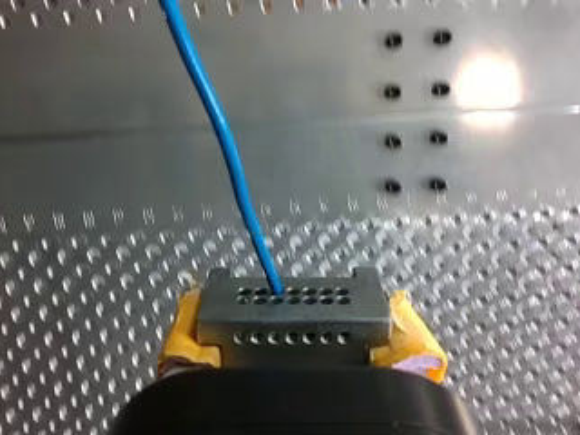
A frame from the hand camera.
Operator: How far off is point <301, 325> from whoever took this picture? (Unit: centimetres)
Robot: Roughly 12 centimetres from the viewpoint.
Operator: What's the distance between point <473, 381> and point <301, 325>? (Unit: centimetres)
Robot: Approximately 33 centimetres.
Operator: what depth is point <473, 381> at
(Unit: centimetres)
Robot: Approximately 41 centimetres.
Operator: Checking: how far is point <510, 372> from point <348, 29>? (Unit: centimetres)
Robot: Straight line: 27 centimetres.
